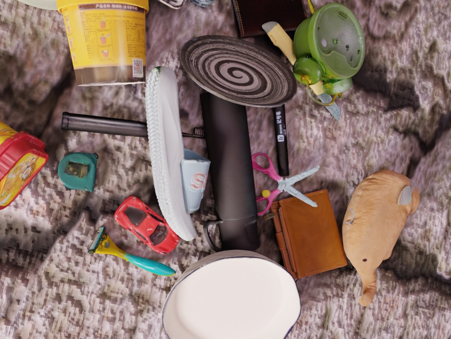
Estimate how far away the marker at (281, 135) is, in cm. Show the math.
Edges: (278, 106), (283, 176)
Real size across the line of sight ≈ 11.4 cm
Apparent size = sqrt((283 - 278)^2 + (176 - 106)^2) = 70 px
Focal length ≈ 430 px
Depth = focal length * real size / apparent size = 430 * 11.4 / 70 = 70.0 cm
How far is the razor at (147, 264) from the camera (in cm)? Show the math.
Edges: (93, 238), (173, 275)
Real size across the line of sight ≈ 13.1 cm
Apparent size = sqrt((173 - 93)^2 + (275 - 238)^2) = 88 px
Depth = focal length * real size / apparent size = 430 * 13.1 / 88 = 64.0 cm
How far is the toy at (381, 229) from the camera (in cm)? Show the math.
Edges: (416, 188), (360, 303)
Real size across the line of sight ≈ 21.3 cm
Apparent size = sqrt((416 - 360)^2 + (303 - 188)^2) = 128 px
Depth = focal length * real size / apparent size = 430 * 21.3 / 128 = 71.6 cm
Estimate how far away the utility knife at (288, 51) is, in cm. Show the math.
Edges: (268, 21), (337, 120)
Real size across the line of sight ≈ 19.6 cm
Apparent size = sqrt((337 - 268)^2 + (120 - 21)^2) = 121 px
Depth = focal length * real size / apparent size = 430 * 19.6 / 121 = 69.7 cm
